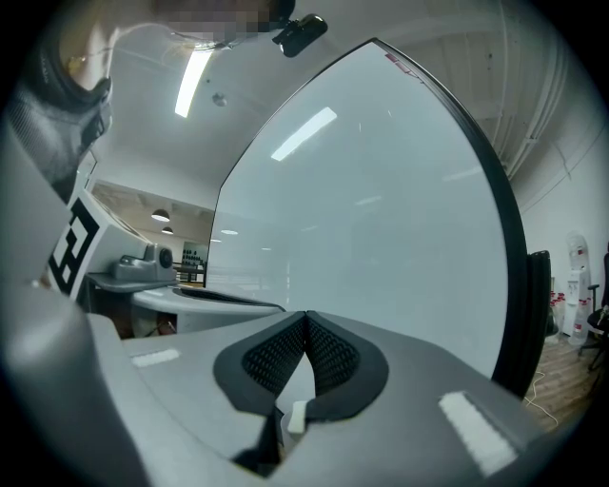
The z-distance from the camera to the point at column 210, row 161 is 2.18 m.
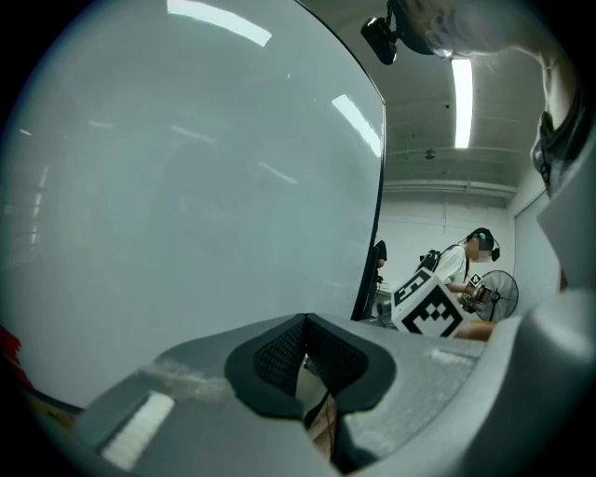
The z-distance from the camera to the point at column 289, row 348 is 0.08 m.
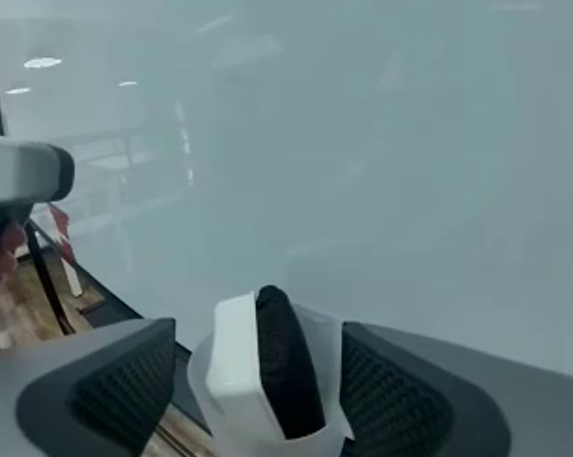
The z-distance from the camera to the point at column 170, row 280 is 0.23 m.
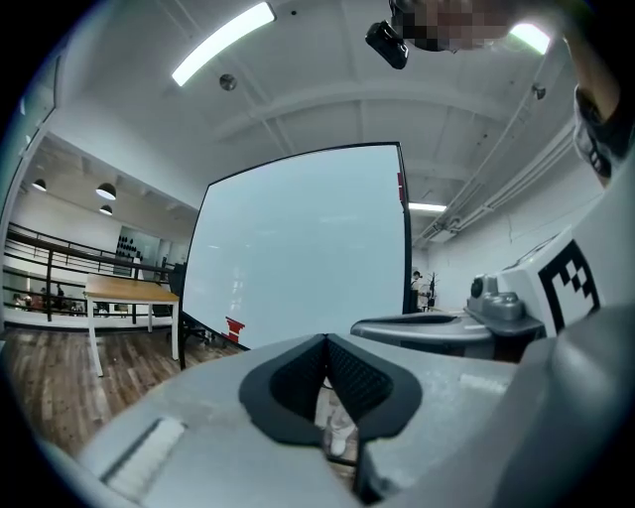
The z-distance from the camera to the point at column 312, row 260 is 0.52 m.
